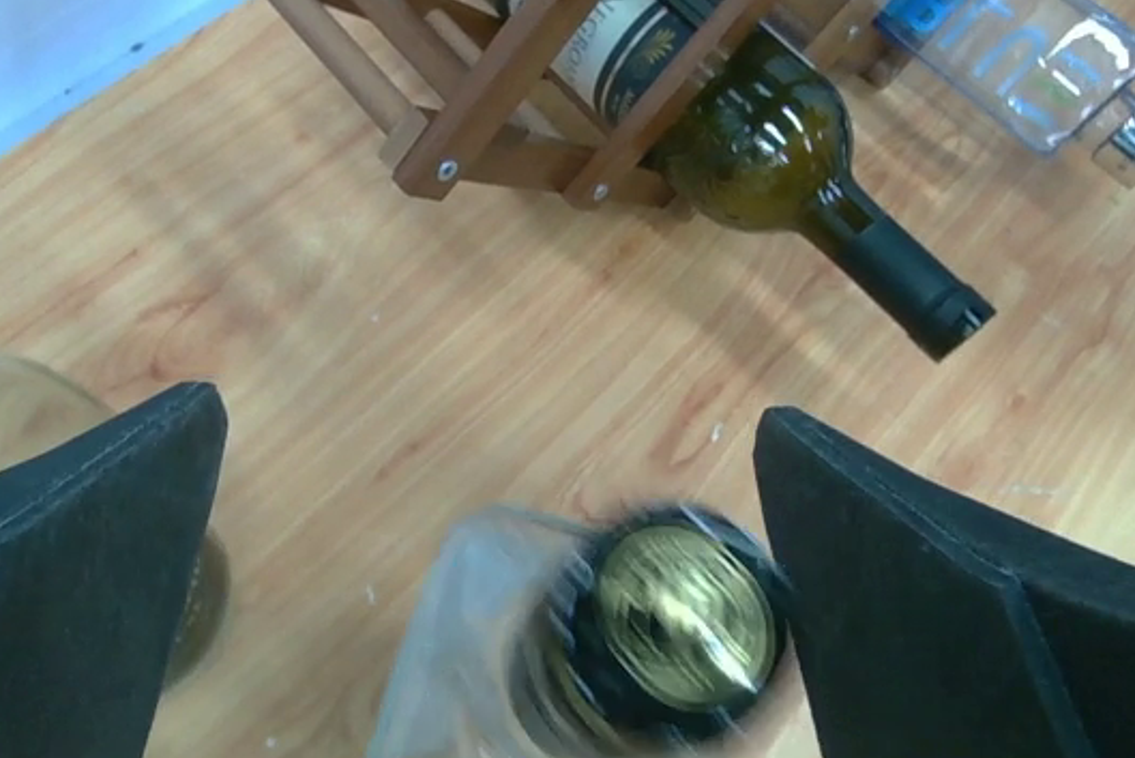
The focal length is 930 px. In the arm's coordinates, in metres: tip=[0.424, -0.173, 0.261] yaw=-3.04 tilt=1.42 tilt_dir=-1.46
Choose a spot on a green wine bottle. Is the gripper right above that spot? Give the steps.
Green wine bottle: pixel (756, 151)
Spot straight below the gripper: (492, 681)
Gap right in the image ≈ 0.101 m
Gap up in the image ≈ 0.183 m
Image right, in the arm's axes = (cos(yaw), sin(yaw)) = (cos(-3.04), sin(-3.04)) = (-0.995, -0.101)
Image up, in the arm's axes = (-sin(yaw), cos(yaw)) = (0.101, -0.995)
Move = gap right × image right + gap up × image up = 0.101 × (-0.995, -0.101) + 0.183 × (0.101, -0.995) = (-0.082, -0.192) m
Goal = tip + move = (0.424, -0.173) + (-0.082, -0.192) = (0.342, -0.365) m
Distance to move = √((-0.082)² + (-0.192)²) = 0.209 m
Lined up (within 0.02 m)? 0.209 ≥ 0.02, so no
